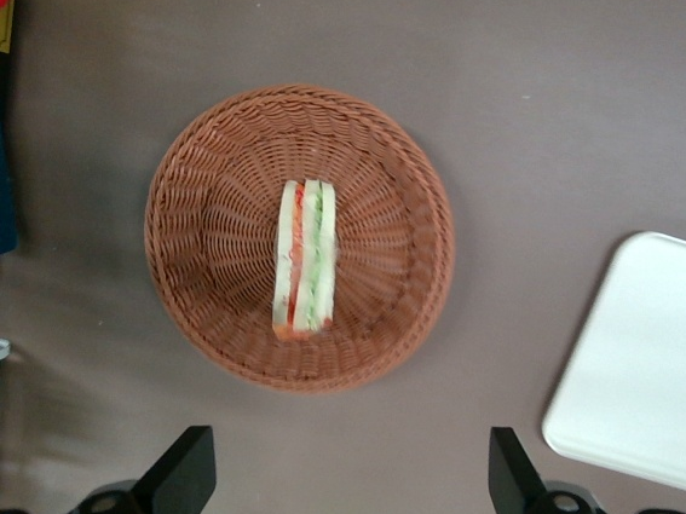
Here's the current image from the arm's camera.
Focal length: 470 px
Looking through the wrist camera, on which side of the gripper would you find the sandwich: left or right?
1) left
2) right

1

Would a small pan to the right move the round brown wicker basket at (207,180) closer to the edge of the picture?
1) yes
2) no

1

For a grab at the centre of this view, which way would the grab be too far relative to the round brown wicker basket at (207,180), right or left?
1) left
2) right

2

